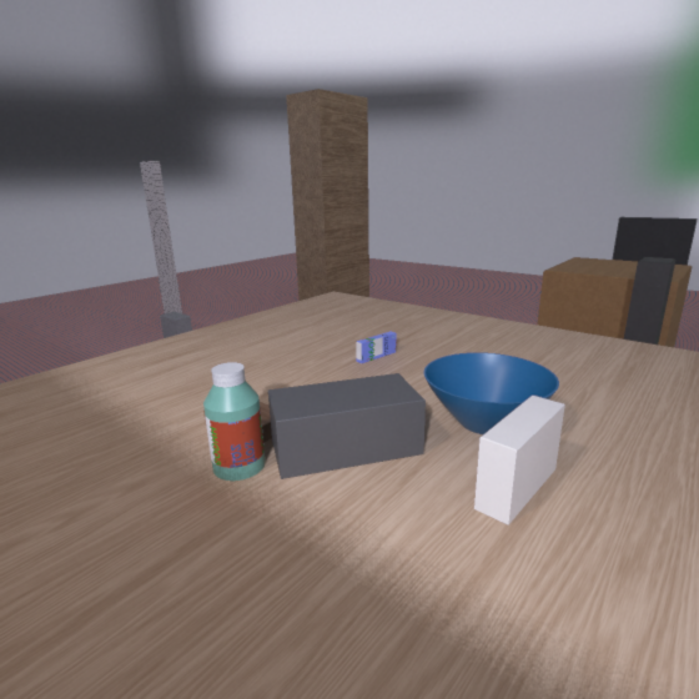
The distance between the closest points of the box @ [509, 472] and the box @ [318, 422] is 0.083 meters.
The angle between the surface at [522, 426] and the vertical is 90°.
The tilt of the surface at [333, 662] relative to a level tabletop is 0°.
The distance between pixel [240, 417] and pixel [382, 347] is 0.367 meters.
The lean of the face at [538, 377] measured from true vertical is 31°.
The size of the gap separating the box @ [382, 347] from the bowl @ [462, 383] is 0.172 meters.
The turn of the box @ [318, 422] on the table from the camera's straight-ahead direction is 75°.
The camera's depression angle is 20°.
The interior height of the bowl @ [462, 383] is 0.059 meters.
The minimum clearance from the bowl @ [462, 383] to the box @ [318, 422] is 0.023 meters.
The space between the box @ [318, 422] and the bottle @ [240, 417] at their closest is 0.011 meters.
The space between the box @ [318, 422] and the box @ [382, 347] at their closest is 0.196 meters.
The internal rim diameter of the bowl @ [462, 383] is 0.142 meters.
